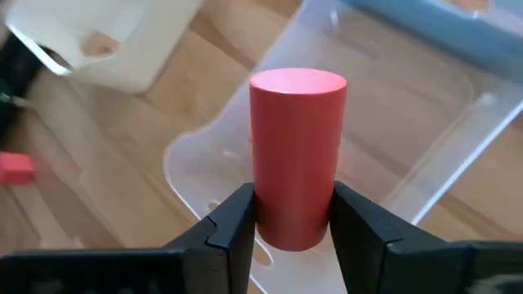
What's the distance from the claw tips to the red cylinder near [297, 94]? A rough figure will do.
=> 0.05 m
